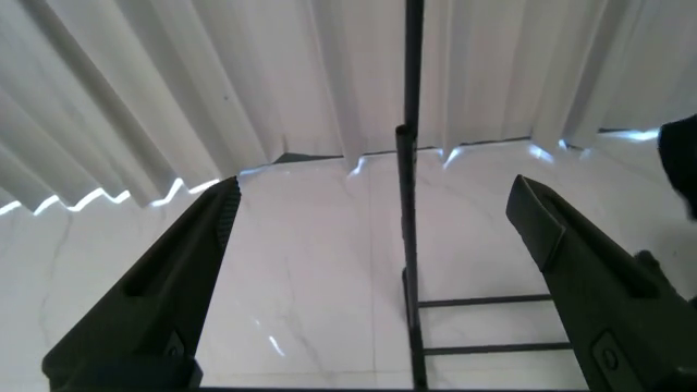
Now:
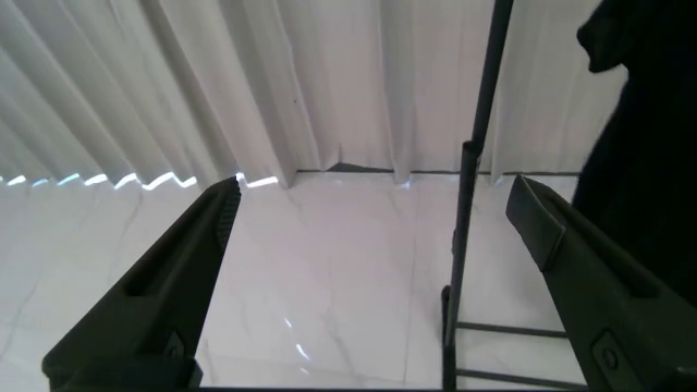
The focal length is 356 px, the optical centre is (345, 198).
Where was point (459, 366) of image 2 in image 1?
[425, 346]
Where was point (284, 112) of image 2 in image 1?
[216, 109]
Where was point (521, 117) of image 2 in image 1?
[458, 88]
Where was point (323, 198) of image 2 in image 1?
[272, 194]
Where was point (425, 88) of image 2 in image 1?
[360, 69]
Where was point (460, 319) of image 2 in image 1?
[421, 299]
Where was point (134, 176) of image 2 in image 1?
[56, 199]
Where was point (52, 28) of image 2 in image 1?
out of view
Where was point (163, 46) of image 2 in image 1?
[61, 48]
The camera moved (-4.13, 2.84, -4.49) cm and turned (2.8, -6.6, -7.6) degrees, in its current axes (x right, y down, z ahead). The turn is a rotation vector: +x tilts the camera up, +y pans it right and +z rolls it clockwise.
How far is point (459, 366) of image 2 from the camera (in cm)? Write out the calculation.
Same point in image 1: (425, 346)
Lens distortion: small
Corrected for the turn = (425, 346) rotated by (-2.8, 6.6, 7.6) degrees = (449, 384)
Disparity in y = 384 - 366 = 18 px
Pixels from centre = 384 - 198 = 186 px
Depth = (focal length · move down - pixels from centre · move ahead) / disparity = (356 · 2.84 - 186 · (-4.49)) / 18 = (1011.04 - (-835.14)) / 18 = 1846.18 / 18 = 102.6 cm
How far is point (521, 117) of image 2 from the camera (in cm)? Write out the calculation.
Same point in image 1: (458, 88)
Lens distortion: small
Corrected for the turn = (458, 88) rotated by (-2.8, 6.6, 7.6) degrees = (516, 121)
Disparity in x = 516 - 521 = -5 px, too small to triangulate
Depth ≈ 136.4 cm
